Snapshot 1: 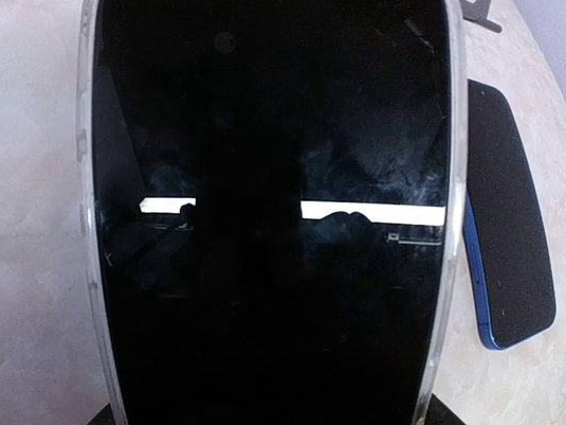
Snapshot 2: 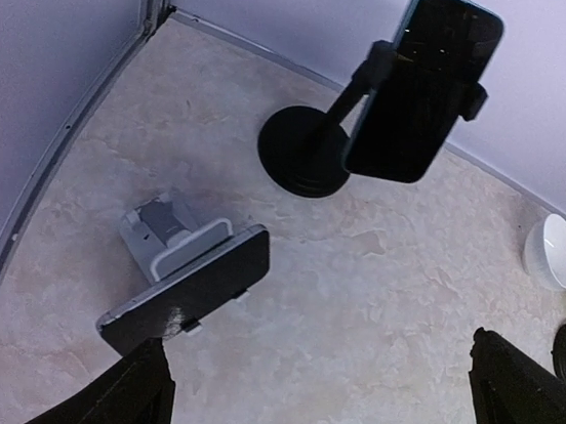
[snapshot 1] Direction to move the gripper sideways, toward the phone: right.
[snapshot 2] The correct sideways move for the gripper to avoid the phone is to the left.
